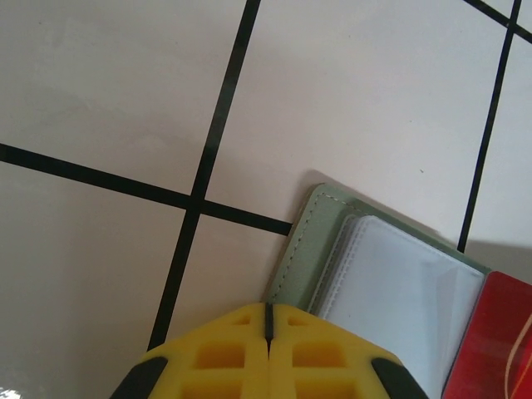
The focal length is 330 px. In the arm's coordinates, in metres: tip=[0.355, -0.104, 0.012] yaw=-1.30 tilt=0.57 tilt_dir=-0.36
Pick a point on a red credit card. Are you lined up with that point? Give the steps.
Red credit card: at (492, 367)
Spot straight below the gripper: (263, 315)
Gap right in the picture ≈ 0.079 m
Gap up in the picture ≈ -0.023 m
Picture right, in the arm's axes = (cos(yaw), sin(yaw)) = (cos(-1.30), sin(-1.30)) = (0.267, -0.964)
Picture up, in the arm's axes = (-sin(yaw), cos(yaw)) = (0.964, 0.267)
Move = gap right × picture right + gap up × picture up = 0.079 × (0.267, -0.964) + (-0.023) × (0.964, 0.267) = (-0.001, -0.082) m
Goal = tip + move = (0.355, -0.104) + (-0.001, -0.082) = (0.354, -0.186) m
Distance to move = √((-0.001)² + (-0.082)²) = 0.082 m
Lined up (within 0.02 m)? 0.082 ≥ 0.02, so no
